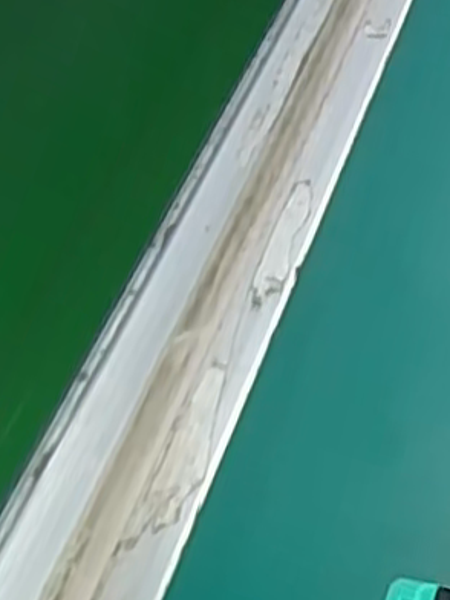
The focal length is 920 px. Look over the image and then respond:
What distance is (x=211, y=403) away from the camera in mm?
221

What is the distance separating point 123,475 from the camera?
213 millimetres

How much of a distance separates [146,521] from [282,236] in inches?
3.09

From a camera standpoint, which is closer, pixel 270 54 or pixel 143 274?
pixel 143 274

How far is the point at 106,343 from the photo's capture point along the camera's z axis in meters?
0.239

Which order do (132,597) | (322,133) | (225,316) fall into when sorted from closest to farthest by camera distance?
(132,597) → (225,316) → (322,133)

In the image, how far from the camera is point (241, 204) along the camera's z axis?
0.814 ft

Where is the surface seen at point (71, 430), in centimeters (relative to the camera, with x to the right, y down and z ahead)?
(-3.5, 2.9, 22.5)

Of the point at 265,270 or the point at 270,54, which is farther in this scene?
the point at 270,54

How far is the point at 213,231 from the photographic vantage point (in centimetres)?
24.6

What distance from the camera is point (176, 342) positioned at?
22.8cm

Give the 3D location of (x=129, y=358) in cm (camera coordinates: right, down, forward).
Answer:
(-2.3, 1.3, 23.0)

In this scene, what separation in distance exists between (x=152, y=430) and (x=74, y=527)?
0.025m

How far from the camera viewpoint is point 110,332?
240 mm

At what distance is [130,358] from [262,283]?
0.122 feet

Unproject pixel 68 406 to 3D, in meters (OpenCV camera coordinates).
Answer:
(-0.037, 0.025, 0.232)

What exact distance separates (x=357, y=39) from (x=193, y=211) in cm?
8.1

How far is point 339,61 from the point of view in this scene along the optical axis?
27.3 cm

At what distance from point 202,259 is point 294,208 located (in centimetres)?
2.8

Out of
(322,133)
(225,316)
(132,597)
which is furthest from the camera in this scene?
(322,133)

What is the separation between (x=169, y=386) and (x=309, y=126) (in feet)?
0.286

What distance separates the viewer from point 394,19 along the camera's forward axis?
281mm

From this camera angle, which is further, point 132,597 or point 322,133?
point 322,133
